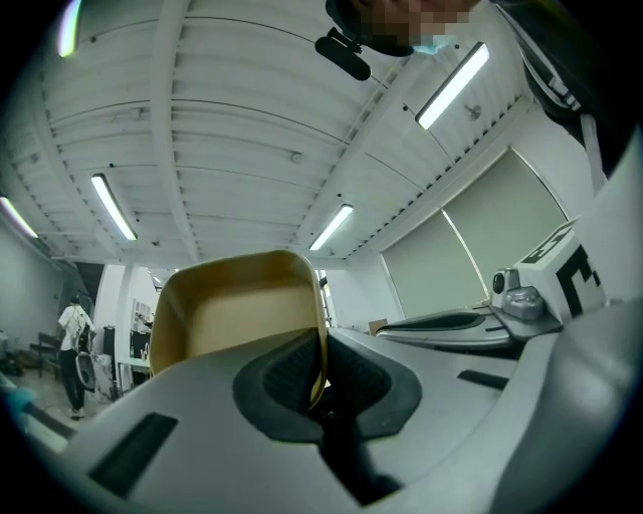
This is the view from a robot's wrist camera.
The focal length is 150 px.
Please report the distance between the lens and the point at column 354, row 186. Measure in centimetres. 229.7 cm
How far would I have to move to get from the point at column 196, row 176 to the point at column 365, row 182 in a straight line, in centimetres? 241.2 cm
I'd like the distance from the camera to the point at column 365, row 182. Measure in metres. 2.268 m
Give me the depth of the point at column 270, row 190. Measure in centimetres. 200.5 cm
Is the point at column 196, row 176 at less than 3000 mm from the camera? Yes
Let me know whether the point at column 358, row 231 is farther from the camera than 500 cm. No
